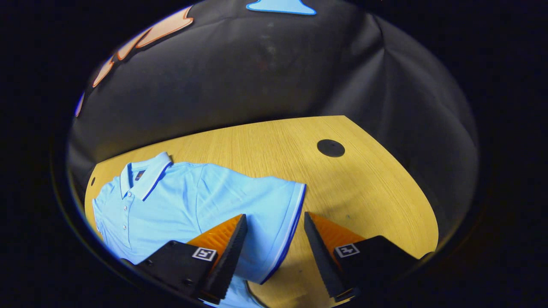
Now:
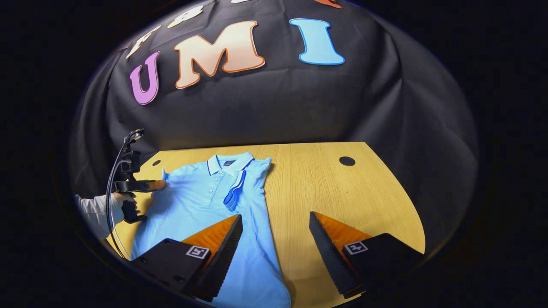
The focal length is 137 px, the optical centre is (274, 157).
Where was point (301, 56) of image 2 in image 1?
[250, 6]
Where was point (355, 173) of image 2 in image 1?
[351, 171]
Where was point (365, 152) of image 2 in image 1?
[353, 130]
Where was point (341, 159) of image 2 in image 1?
[319, 145]
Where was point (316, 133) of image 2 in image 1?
[271, 107]
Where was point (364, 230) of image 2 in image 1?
hidden
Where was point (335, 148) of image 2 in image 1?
[305, 127]
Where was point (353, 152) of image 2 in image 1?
[336, 132]
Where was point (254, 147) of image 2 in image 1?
[177, 142]
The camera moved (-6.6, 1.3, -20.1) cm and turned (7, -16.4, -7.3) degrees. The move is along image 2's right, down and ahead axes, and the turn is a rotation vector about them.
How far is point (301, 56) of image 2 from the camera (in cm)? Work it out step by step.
Match in image 1: (250, 6)
Lens distortion: too large to triangulate
Depth ~ 33.1 cm
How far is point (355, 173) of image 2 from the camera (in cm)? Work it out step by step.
Match in image 1: (351, 171)
Lens distortion: too large to triangulate
Depth ~ 35.2 cm
